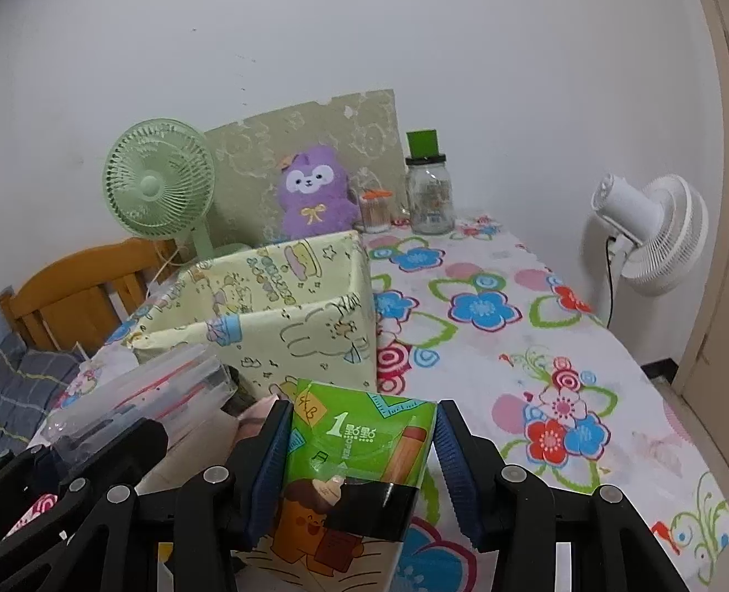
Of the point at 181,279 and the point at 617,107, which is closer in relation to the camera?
the point at 181,279

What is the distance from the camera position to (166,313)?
0.286 m

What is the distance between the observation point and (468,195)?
69.8 centimetres

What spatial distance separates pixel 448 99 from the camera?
0.604m

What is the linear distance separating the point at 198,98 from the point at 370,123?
0.379m

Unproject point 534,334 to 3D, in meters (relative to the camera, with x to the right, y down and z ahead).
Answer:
(0.167, 0.036, 0.302)

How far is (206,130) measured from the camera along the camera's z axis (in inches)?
24.43

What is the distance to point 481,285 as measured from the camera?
1.334ft

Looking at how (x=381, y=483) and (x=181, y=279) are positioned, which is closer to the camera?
(x=381, y=483)

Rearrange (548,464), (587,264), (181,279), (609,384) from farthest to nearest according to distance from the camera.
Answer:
1. (587,264)
2. (181,279)
3. (609,384)
4. (548,464)

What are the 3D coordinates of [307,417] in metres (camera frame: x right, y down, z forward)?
(-0.019, 0.040, 0.107)

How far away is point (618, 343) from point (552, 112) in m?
0.594

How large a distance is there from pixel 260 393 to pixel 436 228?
43.8cm

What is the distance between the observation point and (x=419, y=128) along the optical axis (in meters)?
0.636

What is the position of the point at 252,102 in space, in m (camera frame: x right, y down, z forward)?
(-0.230, -0.408, 0.600)

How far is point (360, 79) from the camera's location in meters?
0.588

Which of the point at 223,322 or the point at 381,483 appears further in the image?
the point at 223,322

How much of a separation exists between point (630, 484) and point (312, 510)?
0.208 m

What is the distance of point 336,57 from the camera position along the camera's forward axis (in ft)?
1.847

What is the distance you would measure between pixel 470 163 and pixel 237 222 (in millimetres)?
528

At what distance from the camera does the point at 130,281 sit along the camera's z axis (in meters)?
0.743

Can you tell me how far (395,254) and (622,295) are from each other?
30.55 inches

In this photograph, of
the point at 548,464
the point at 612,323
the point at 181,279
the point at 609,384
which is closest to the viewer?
the point at 548,464
